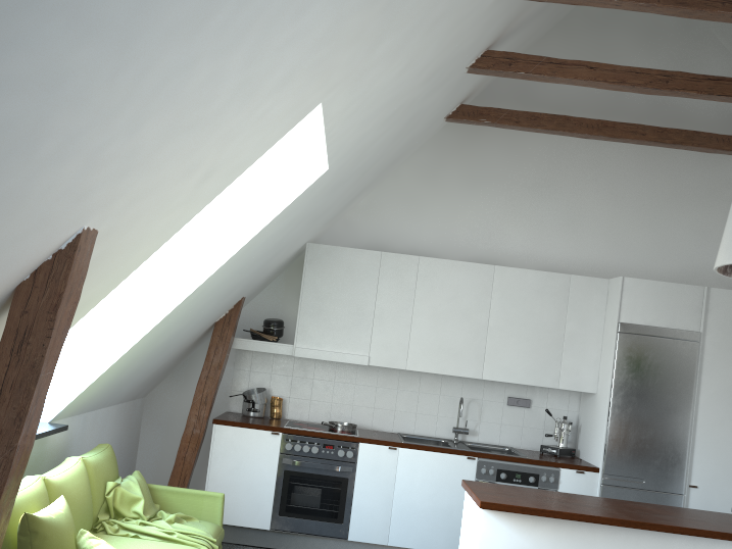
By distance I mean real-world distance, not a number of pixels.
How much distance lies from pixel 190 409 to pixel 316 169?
260cm

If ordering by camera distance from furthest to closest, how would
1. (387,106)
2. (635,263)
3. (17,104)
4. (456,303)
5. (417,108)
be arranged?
(635,263), (456,303), (417,108), (387,106), (17,104)

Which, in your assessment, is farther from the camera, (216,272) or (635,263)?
(635,263)

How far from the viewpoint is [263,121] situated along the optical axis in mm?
3336

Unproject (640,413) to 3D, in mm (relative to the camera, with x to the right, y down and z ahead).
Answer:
(2042, 1039, 6813)

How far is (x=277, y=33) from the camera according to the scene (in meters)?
2.66

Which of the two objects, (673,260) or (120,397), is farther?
(673,260)

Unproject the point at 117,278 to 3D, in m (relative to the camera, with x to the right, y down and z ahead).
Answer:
(-0.99, 0.01, 3.58)

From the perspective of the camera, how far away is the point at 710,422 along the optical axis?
6850 mm

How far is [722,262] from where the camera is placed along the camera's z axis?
8.43 ft

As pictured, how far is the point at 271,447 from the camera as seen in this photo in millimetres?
6769

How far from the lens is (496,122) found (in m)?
7.30

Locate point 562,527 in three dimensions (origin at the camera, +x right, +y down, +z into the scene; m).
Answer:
(0.97, 1.26, 4.52)

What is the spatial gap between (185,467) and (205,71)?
4939 millimetres

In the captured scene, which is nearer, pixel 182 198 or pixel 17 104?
pixel 17 104

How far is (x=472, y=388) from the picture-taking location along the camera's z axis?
757 centimetres

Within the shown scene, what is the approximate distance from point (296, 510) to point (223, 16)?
5.09 meters

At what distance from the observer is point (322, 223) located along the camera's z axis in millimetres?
6977

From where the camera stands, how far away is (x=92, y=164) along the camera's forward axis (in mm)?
2394

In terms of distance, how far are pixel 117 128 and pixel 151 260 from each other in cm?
289

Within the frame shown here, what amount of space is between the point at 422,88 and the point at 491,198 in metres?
2.50

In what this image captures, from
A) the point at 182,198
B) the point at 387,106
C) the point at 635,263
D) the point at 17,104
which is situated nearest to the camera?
the point at 17,104

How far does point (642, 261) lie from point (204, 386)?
3.77 m
